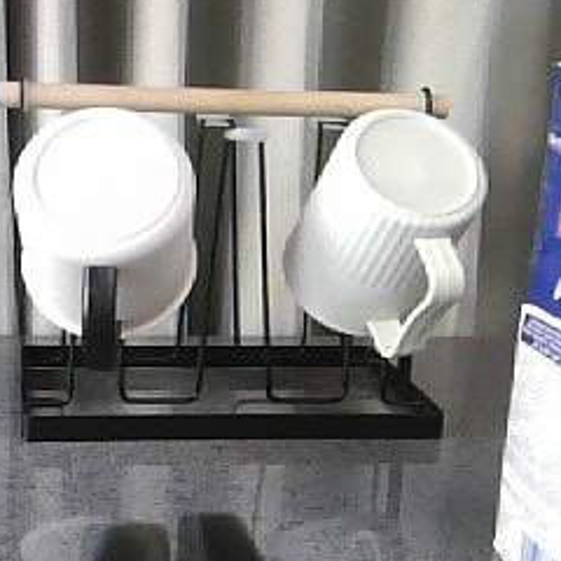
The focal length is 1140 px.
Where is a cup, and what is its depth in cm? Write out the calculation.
Pixel: (370, 262)
Edge pixels: (339, 329), (447, 127)
Apparent size = sqrt((447 - 339)**2 + (329 - 127)**2) = 229 px
True size ~ 11.6 cm
Depth = focal length * true size / apparent size = 1140 * 11.6 / 229 = 57.7 cm
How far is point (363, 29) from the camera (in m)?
0.784
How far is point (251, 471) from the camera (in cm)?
55.4
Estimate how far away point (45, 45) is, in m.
0.717
